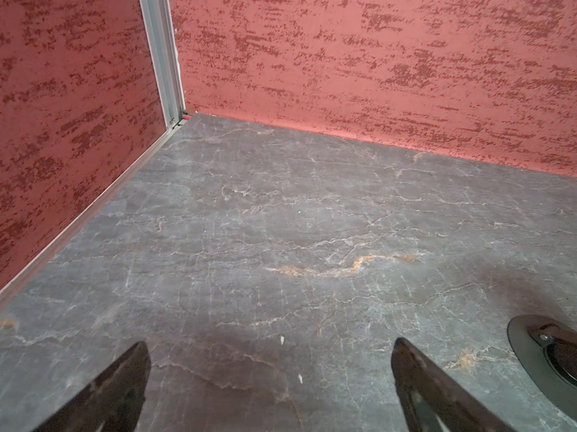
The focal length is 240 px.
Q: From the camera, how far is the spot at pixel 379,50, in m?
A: roughly 0.402 m
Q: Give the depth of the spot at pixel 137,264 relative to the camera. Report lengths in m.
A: roughly 0.232 m
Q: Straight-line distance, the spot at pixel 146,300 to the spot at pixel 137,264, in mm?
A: roughly 41 mm
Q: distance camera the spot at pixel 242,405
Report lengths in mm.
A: roughly 171 mm
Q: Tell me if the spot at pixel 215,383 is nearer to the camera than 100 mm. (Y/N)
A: N
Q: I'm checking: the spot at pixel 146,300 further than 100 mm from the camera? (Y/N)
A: Y
